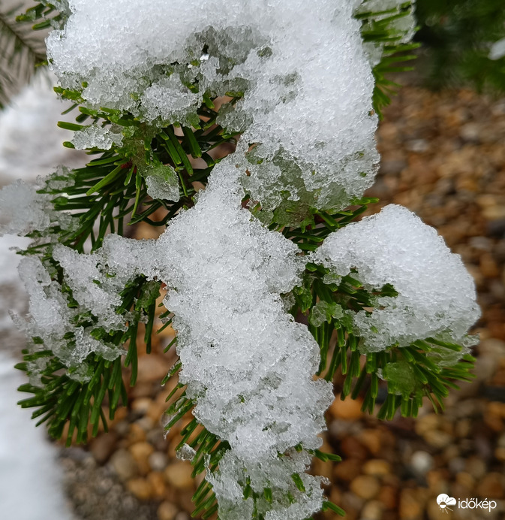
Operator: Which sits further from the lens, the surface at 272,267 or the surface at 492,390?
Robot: The surface at 492,390.
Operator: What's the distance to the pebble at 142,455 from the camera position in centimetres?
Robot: 33.3 cm.
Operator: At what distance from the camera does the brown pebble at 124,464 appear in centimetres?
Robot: 33.1 cm.
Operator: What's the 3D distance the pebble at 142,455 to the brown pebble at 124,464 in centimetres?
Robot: 1.0 cm.
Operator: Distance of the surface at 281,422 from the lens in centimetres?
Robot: 17.5 cm.
